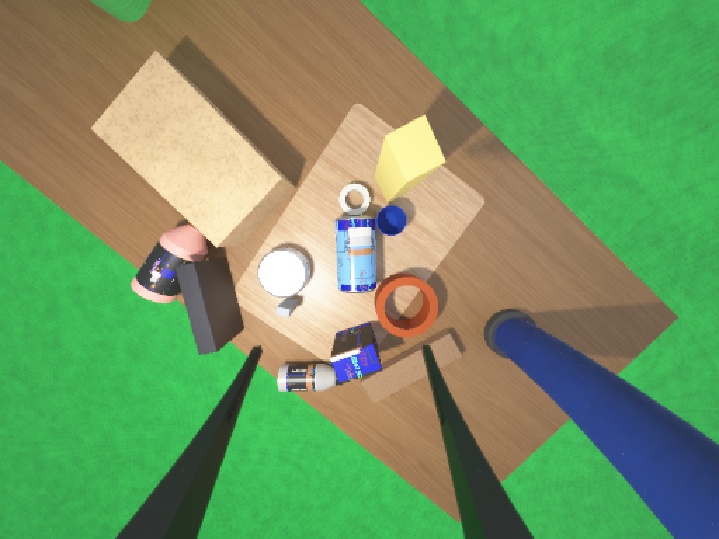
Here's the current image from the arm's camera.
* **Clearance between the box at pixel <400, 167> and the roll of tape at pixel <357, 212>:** 23 mm
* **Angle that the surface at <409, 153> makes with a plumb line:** 90°
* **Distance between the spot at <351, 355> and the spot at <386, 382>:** 134 mm
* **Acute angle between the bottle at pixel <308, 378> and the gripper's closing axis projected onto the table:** 1°
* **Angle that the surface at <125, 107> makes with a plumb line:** 90°
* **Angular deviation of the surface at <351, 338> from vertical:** 0°
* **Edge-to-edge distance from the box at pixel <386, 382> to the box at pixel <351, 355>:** 40 mm
